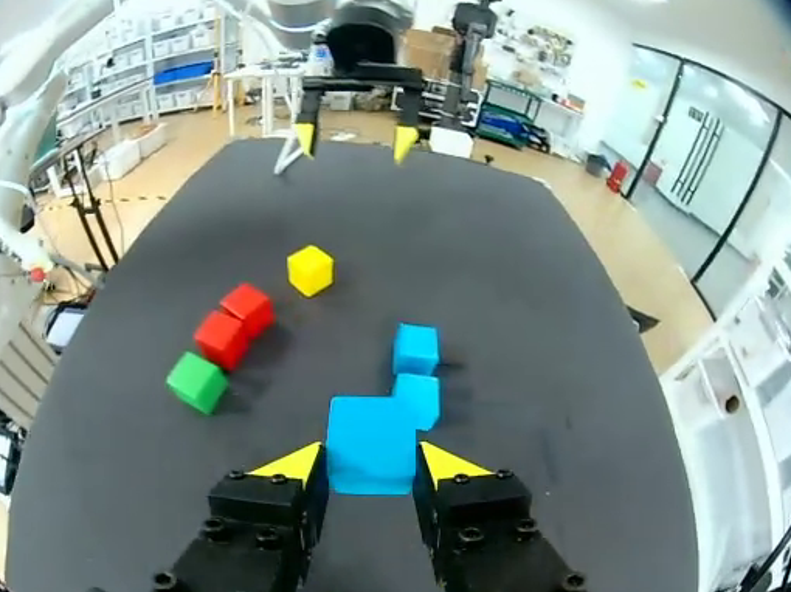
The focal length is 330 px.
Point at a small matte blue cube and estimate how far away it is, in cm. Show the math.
Position in the image: (414, 346)
Endpoints: (394, 349), (438, 349)
Span in pixels = 438 − 394 = 44 px
True span ≈ 3.3 cm
Depth = focal length × true span / span in pixels = 330 × 3.3 / 44 = 24.8 cm
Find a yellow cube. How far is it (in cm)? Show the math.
Position in the image: (312, 268)
Endpoints: (290, 282), (331, 257)
Span in pixels = √((331 − 290)² + (282 − 257)²) = 48 px
True span ≈ 4.6 cm
Depth = focal length × true span / span in pixels = 330 × 4.6 / 48 = 31.6 cm
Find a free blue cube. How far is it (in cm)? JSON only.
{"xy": [369, 447], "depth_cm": 10.2}
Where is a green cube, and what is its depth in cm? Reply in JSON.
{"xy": [197, 382], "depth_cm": 20.1}
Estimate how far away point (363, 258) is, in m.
0.351
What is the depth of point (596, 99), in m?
3.010
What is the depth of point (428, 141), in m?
2.307
